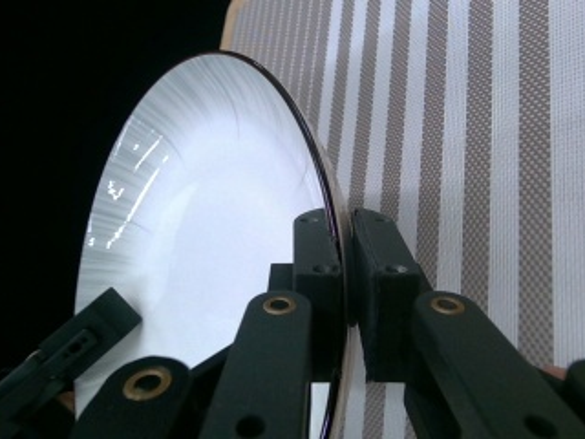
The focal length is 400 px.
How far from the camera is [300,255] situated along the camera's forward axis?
0.08 meters

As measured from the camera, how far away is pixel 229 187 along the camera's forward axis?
0.17 m

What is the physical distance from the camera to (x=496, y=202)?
157mm

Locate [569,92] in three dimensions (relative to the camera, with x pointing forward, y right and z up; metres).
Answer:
(0.144, 0.104, 0.048)

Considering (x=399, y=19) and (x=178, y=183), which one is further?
(x=399, y=19)

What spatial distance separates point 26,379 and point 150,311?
5.5 centimetres

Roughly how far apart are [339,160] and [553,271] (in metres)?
0.13

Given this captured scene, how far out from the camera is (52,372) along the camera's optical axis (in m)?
0.18

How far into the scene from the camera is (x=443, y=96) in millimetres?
188

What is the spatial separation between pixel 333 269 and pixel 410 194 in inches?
4.95

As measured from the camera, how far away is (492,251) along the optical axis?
6.06 inches

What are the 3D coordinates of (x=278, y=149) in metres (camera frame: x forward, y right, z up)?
(0.143, -0.005, 0.025)

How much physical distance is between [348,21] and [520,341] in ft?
0.71

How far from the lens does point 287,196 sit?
0.458ft

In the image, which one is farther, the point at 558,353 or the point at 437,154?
the point at 437,154

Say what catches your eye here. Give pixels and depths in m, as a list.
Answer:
- mat (490, 138): 0.165 m

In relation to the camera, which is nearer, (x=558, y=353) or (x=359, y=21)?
(x=558, y=353)

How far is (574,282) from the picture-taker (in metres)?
0.13
